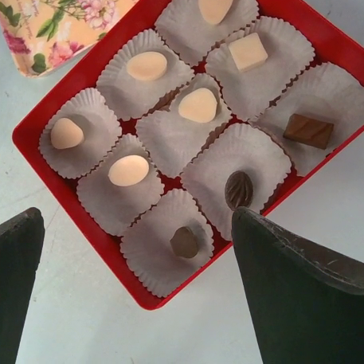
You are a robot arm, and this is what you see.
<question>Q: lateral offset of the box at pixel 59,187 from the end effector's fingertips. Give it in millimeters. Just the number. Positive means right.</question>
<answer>-72</answer>
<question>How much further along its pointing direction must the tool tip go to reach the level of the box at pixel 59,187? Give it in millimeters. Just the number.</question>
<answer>113</answer>
